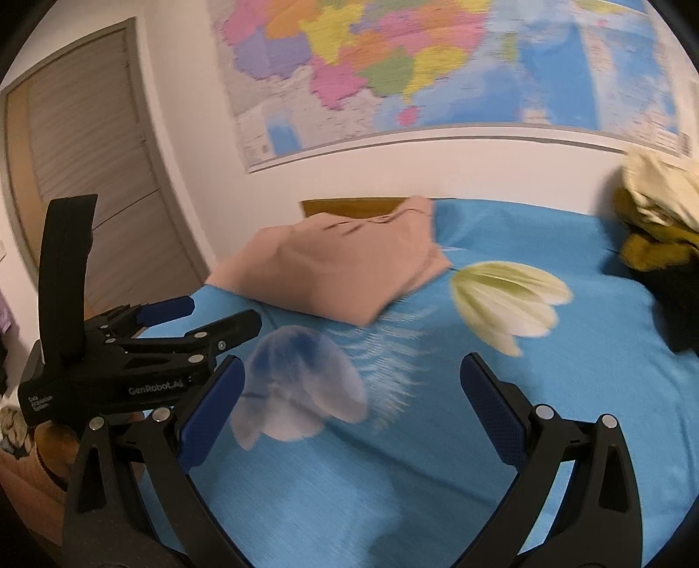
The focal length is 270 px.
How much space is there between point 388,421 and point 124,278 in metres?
1.321

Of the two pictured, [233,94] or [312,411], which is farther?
[233,94]

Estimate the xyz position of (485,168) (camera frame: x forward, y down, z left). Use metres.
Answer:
(0.315, -0.163, -0.187)

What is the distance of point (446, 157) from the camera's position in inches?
13.20

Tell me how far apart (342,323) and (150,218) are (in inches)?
49.67

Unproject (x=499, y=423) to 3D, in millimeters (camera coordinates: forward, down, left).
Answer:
(73, 47, -51)

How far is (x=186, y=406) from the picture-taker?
0.069 m

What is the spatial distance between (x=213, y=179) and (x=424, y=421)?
909 mm

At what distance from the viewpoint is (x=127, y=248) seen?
0.911m

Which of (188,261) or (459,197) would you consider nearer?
(459,197)

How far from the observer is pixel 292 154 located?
507 millimetres

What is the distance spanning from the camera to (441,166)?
1.140 ft

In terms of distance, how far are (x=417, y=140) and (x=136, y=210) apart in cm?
126.7

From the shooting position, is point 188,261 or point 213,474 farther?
point 188,261

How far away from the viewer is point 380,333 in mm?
241

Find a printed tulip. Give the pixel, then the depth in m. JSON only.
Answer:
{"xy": [511, 302], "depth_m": 0.237}

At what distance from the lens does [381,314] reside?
26.0 cm

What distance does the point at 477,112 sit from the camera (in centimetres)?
26.7
